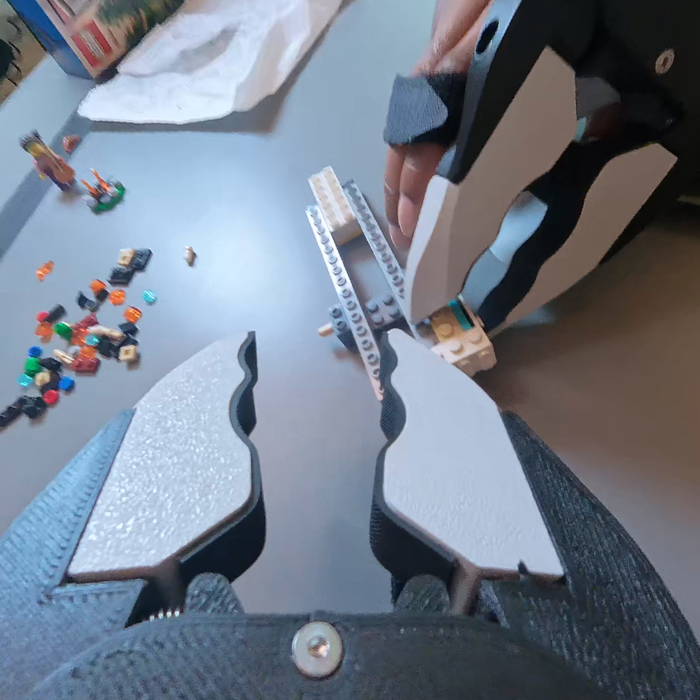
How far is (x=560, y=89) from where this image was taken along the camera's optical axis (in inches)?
5.12

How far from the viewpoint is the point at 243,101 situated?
12.08 inches

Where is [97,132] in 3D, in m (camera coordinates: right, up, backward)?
(-0.242, 0.204, -0.383)

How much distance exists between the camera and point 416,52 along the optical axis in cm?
32.1

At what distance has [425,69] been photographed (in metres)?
0.15

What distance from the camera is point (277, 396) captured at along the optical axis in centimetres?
20.2

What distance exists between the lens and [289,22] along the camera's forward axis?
0.35m

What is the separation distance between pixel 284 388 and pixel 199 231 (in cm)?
14.3

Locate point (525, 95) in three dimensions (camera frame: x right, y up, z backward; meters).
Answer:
(0.049, 0.073, -0.128)

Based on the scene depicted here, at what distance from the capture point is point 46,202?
1.128 feet

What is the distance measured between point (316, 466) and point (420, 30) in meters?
0.34

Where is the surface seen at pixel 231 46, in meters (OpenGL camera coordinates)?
(-0.115, 0.282, -0.392)

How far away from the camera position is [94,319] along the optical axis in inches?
9.98

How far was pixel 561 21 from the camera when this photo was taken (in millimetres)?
120
